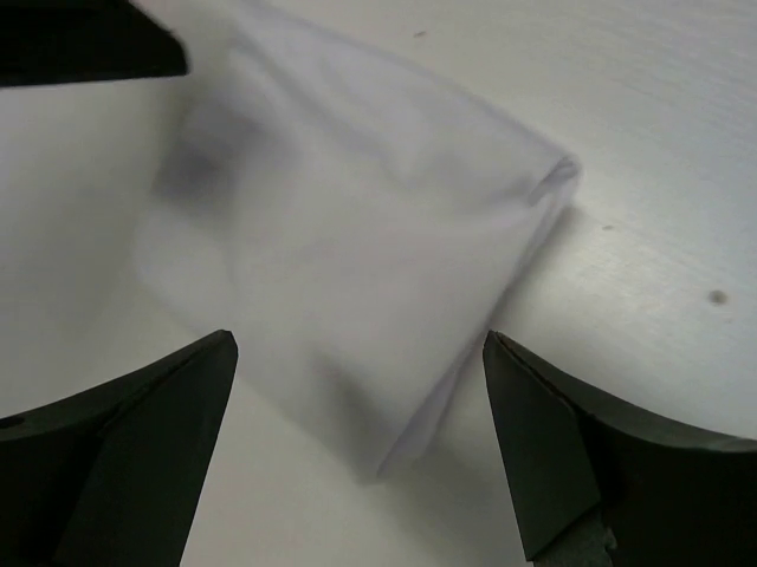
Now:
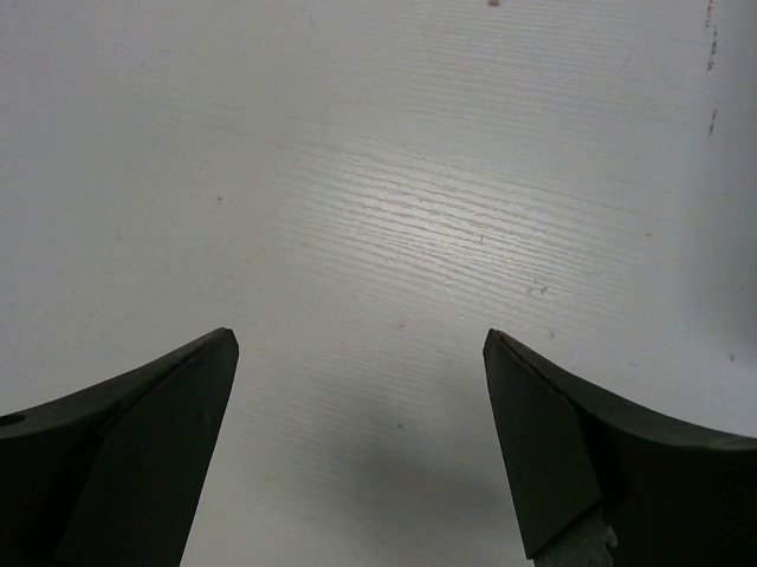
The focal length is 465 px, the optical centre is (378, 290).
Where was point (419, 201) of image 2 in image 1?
hidden
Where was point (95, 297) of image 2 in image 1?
hidden
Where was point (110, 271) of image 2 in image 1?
[243, 382]
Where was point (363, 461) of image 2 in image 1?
out of view
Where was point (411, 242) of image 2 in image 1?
hidden
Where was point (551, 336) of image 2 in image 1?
out of view
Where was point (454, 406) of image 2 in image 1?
out of view
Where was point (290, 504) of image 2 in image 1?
out of view
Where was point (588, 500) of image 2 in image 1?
on the gripper
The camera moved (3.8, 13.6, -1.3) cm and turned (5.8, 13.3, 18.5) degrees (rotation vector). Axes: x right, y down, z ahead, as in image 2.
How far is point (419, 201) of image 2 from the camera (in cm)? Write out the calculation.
Match in image 1: hidden, so can't triangulate
Depth by eye: about 24.7 cm
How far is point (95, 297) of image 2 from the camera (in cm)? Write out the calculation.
Match in image 1: hidden, so can't triangulate
Depth by eye: about 28.1 cm
